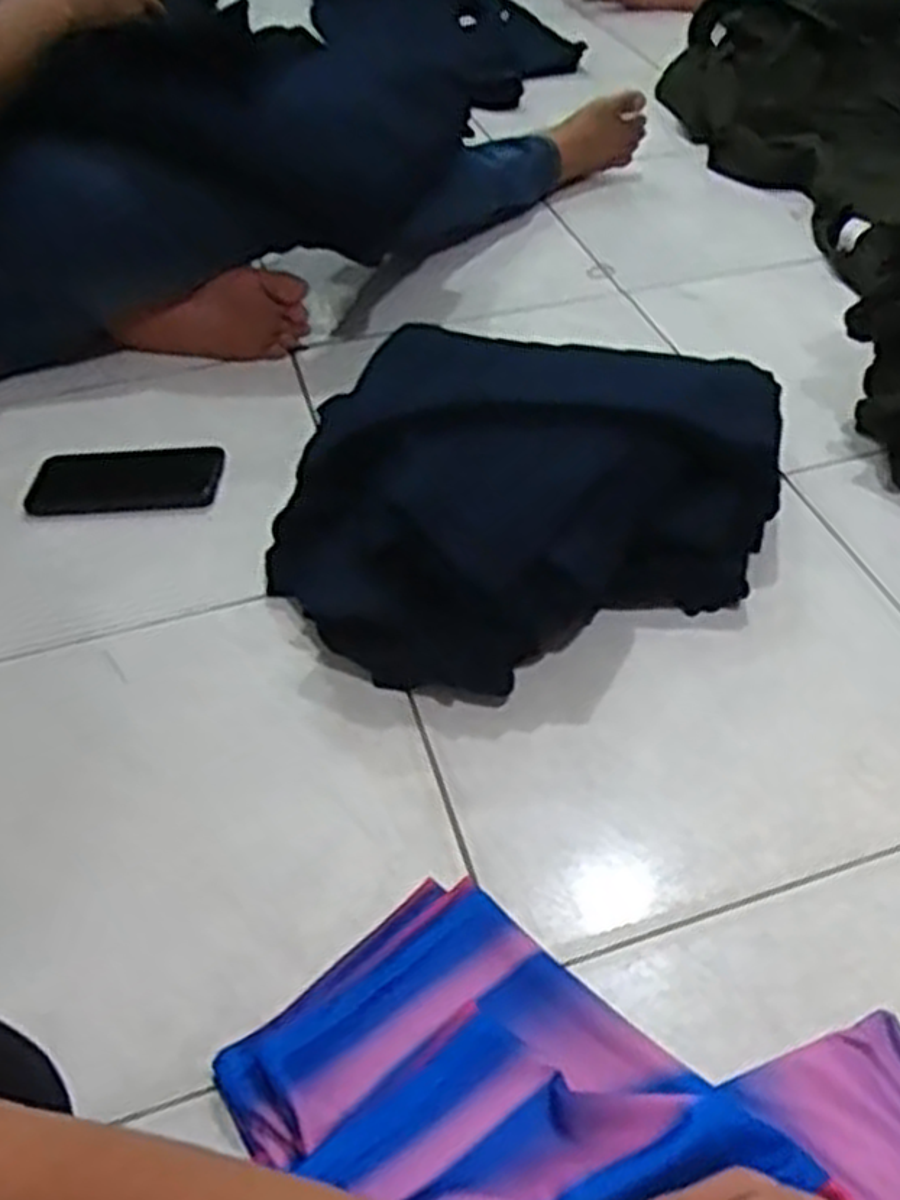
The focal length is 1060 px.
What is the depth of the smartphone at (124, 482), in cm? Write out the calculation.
Edges: (29, 486), (222, 474)
Actual size across the line of sight ~ 18.2 cm
Apparent size = sqrt((222 - 29)**2 + (486 - 474)**2) = 193 px
Distance = focal length * actual size / apparent size = 1060 * 18.2 / 193 = 100.0 cm
